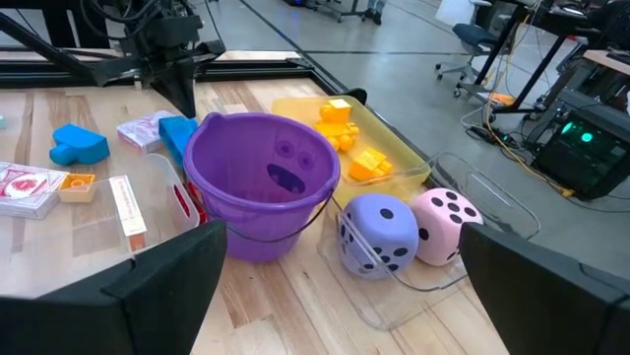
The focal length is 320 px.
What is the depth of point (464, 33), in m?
3.45
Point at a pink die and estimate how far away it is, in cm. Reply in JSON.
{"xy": [443, 210], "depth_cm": 42.1}
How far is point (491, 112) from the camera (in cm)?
298.9
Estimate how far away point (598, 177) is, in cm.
225.3
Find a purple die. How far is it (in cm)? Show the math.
Position in the image: (381, 217)
Edge pixels: (340, 236), (416, 236)
Apparent span = 416 - 340 = 76 px
Physical span ~ 9.0 cm
Distance = focal length * physical span / apparent span = 320 * 9.0 / 76 = 37.9 cm
